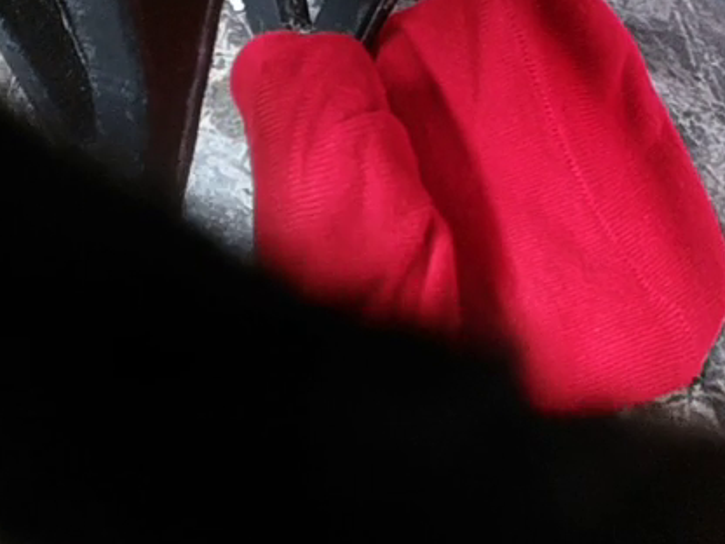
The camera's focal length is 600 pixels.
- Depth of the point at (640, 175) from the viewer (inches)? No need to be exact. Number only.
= 4
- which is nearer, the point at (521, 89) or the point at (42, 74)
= point at (42, 74)
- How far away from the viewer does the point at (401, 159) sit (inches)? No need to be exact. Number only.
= 3
